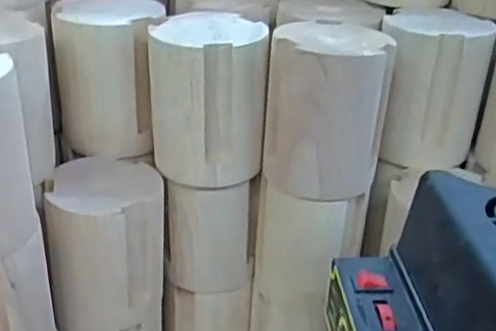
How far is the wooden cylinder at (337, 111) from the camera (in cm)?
43.0
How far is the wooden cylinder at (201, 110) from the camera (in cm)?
44.2
